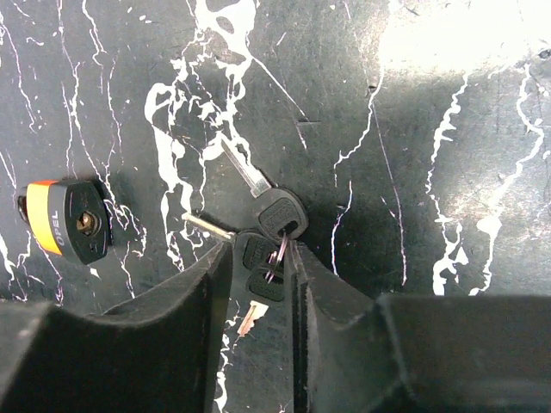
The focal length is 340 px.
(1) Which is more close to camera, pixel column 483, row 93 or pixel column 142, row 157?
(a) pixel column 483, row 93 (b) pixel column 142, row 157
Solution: (a)
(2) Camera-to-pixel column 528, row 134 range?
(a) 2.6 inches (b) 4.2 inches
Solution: (b)
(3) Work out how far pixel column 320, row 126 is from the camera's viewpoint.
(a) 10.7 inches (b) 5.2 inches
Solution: (b)
